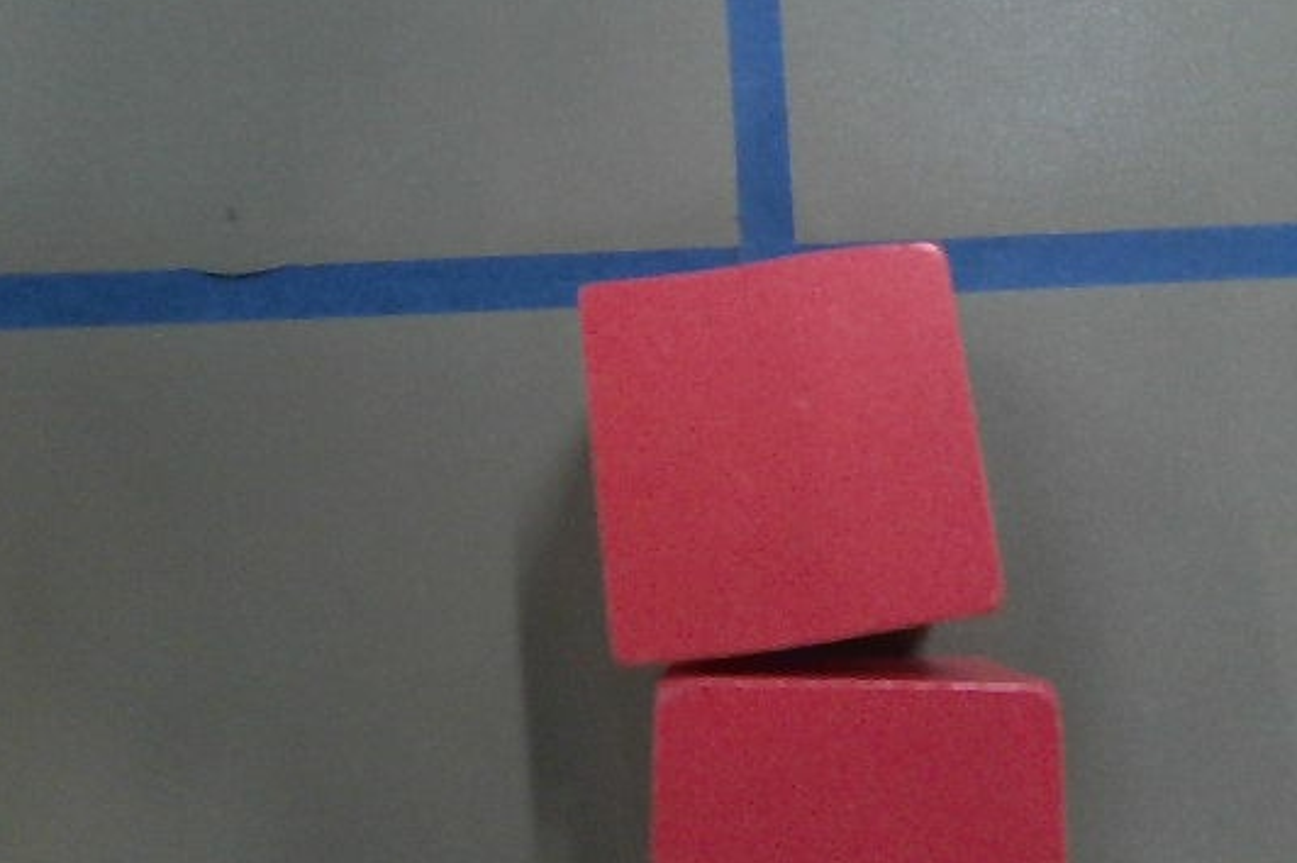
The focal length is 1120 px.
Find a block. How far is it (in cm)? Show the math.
Position in the image: (788, 444)
Edge pixels: (595, 480), (976, 425)
Span in pixels = sqrt((976 - 595)^2 + (480 - 425)^2) = 385 px
Physical span: about 5.0 cm
Depth = focal length * physical span / span in pixels = 1120 * 5.0 / 385 = 14.5 cm
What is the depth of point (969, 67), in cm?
20.9
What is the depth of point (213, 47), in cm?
21.3
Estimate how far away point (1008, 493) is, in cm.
19.5
